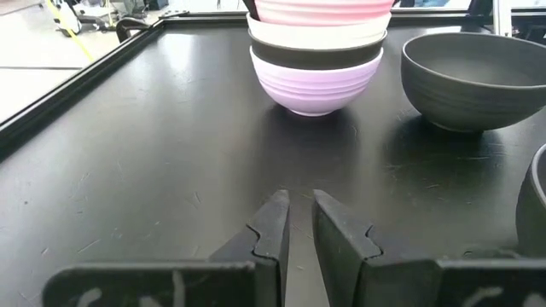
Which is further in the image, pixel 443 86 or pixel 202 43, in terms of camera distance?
pixel 202 43

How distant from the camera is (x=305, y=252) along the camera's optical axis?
0.21 metres

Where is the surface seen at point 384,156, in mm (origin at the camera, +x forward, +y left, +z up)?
(286, -113, 0)

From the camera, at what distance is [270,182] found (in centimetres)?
26.5

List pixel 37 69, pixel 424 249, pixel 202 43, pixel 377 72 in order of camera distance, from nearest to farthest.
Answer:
pixel 424 249 → pixel 377 72 → pixel 202 43 → pixel 37 69

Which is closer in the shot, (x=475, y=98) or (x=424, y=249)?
(x=424, y=249)

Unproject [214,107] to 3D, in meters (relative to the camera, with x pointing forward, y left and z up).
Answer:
(0.378, 0.083, 0.067)

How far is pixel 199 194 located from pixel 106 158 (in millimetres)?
131

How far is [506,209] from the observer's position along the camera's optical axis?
0.23 m

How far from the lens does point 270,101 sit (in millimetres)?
382

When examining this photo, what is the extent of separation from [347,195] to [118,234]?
0.649 feet

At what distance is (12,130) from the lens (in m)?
0.33

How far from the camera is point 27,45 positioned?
3.32m

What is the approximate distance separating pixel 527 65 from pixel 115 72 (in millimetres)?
582

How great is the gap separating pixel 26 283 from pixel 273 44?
0.27m

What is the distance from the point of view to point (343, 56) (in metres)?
0.25

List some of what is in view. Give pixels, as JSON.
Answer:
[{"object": "pink bowl", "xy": [324, 10]}]

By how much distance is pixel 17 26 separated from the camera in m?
3.90
